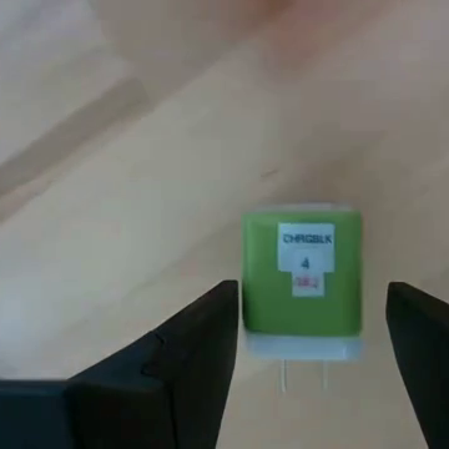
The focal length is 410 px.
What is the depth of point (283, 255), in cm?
10.0
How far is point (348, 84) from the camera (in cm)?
12.3
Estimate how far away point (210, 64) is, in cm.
12.7
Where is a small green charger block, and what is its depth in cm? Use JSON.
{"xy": [303, 237], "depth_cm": 9.9}
